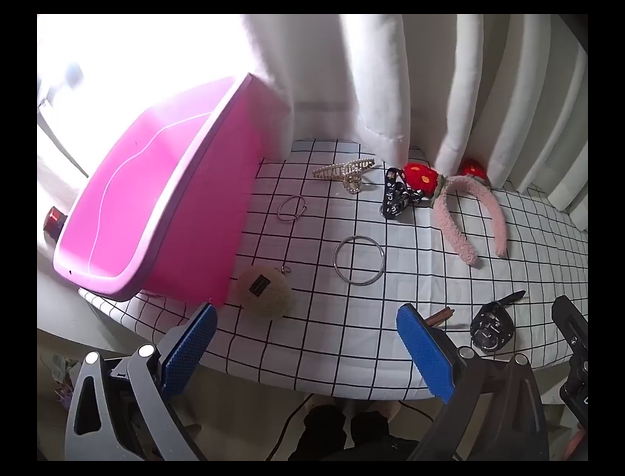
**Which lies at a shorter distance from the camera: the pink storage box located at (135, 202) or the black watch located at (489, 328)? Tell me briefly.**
The black watch, by the look of it.

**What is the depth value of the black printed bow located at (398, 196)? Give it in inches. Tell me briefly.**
It's roughly 12.3 in from the lens.

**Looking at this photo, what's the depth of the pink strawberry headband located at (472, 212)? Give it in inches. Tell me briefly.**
It's roughly 12.0 in from the lens.

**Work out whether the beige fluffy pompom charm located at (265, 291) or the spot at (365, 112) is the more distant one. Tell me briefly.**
Farther: the spot at (365, 112)

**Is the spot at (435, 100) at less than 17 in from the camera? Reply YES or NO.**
YES

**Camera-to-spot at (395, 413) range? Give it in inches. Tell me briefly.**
Depth: 25.7 in.

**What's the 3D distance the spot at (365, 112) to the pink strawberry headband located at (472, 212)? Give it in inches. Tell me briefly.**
That's roughly 9.3 in.

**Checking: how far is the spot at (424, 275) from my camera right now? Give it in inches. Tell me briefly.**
10.6 in.

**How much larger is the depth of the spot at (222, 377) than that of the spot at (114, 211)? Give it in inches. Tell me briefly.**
Something like 22.8 in.

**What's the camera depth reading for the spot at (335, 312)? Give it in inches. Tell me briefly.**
10.4 in, roughly.

